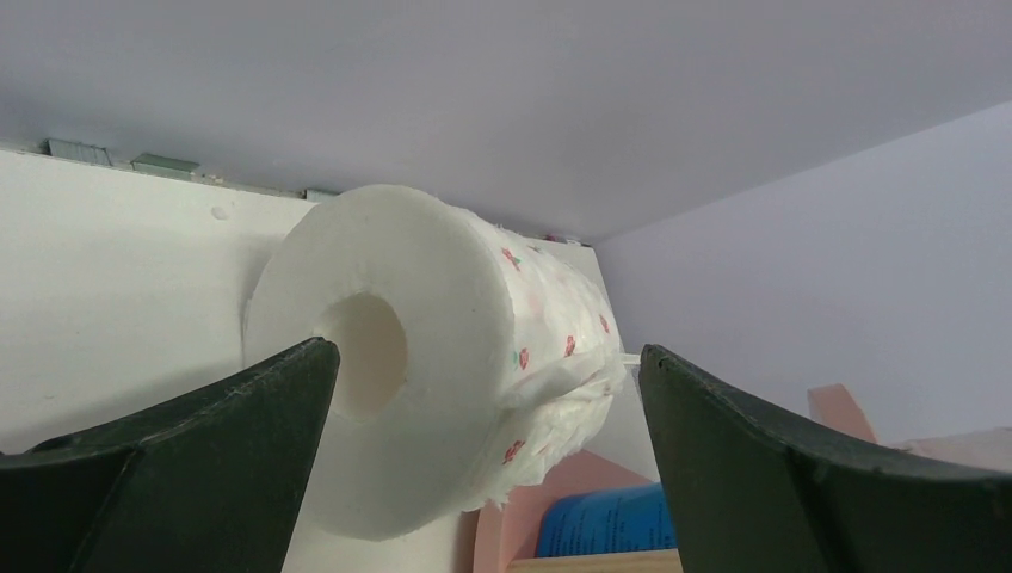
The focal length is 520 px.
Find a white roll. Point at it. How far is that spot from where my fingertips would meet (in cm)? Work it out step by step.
Where the fingertips would meet: pixel (485, 351), depth: about 14.9 cm
White roll: pixel (466, 322), depth: about 14.4 cm
Forward = object depth - fingertip depth = 14.4 - 14.9 = -0.5 cm
Right of the fingertips: about -0.5 cm
Down from the fingertips: about -0.9 cm
Straight-line distance = sqrt(forward^2 + right^2 + down^2) = sqrt((-0.5)^2 + (-0.5)^2 + (-0.9)^2) = 1.1 cm
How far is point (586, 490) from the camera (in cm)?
35.3
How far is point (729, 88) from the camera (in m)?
0.314
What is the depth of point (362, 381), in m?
0.168
